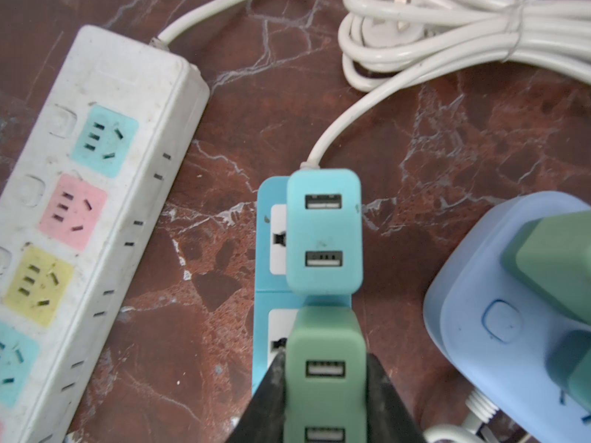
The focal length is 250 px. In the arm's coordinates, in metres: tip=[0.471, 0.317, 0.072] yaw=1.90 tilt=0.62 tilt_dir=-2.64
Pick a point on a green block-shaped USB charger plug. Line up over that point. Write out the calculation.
Green block-shaped USB charger plug: at (324, 345)
Spot straight below the gripper: (319, 365)
Error right in the image ≈ 0.003 m
Error up in the image ≈ 0.013 m
Image right, in the arm's axes = (cos(yaw), sin(yaw)) = (cos(1.90), sin(1.90)) = (-0.323, 0.946)
Image up, in the arm's axes = (-sin(yaw), cos(yaw)) = (-0.946, -0.323)
Move = error right · image right + error up · image up = 0.003 · (-0.323, 0.946) + 0.013 · (-0.946, -0.323) = (-0.013, -0.001) m
New position = tip + move = (0.471, 0.317) + (-0.013, -0.001) = (0.458, 0.316) m
Length of the move = √((-0.013)² + (-0.001)²) = 0.013 m
Lined up before moving (within 0.02 m)? 0.013 < 0.02, so yes
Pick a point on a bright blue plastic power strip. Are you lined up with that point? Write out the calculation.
Bright blue plastic power strip: at (265, 236)
Spot straight below the gripper: (319, 365)
Error right in the image ≈ -0.030 m
Error up in the image ≈ 0.047 m
Image right, in the arm's axes = (cos(yaw), sin(yaw)) = (cos(1.90), sin(1.90)) = (-0.323, 0.946)
Image up, in the arm's axes = (-sin(yaw), cos(yaw)) = (-0.946, -0.323)
Move = error right · image right + error up · image up = -0.030 · (-0.323, 0.946) + 0.047 · (-0.946, -0.323) = (-0.035, -0.044) m
New position = tip + move = (0.471, 0.317) + (-0.035, -0.044) = (0.436, 0.273) m
Length of the move = √((-0.035)² + (-0.044)²) = 0.056 m
Lined up (within 0.02 m)? 0.056 ≥ 0.02, so no
